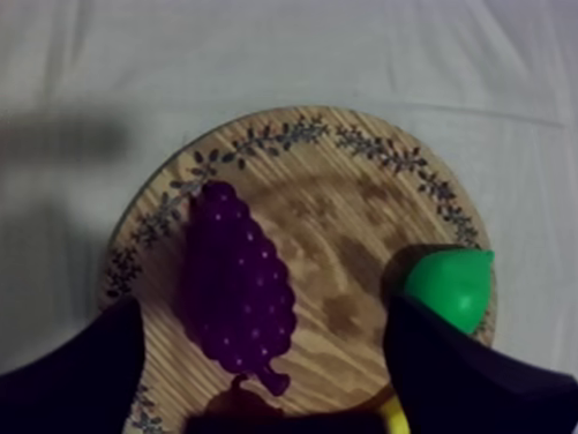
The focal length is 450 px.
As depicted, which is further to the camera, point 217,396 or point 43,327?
point 217,396

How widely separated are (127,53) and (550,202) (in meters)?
0.428

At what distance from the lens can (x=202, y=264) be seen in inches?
10.33

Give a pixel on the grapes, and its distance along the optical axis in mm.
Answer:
(237, 283), 259 mm

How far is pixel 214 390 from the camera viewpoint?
0.973 ft

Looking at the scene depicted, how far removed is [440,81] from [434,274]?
180mm

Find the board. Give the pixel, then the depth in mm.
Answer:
(352, 214), 336 mm

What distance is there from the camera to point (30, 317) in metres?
0.261

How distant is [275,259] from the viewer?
0.270 meters

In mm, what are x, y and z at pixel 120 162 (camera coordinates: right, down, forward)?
(-114, -38, 287)

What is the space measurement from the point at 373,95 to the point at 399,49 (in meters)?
0.057

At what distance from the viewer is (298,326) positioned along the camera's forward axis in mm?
320

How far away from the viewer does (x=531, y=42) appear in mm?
428

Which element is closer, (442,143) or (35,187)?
(35,187)

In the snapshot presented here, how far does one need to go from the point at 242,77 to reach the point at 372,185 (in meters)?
0.126

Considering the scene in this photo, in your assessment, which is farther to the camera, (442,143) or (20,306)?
(442,143)

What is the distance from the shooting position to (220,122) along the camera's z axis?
1.019 feet

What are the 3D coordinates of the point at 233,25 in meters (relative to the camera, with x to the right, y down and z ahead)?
(-0.040, -0.146, 0.317)

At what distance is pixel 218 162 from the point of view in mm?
299
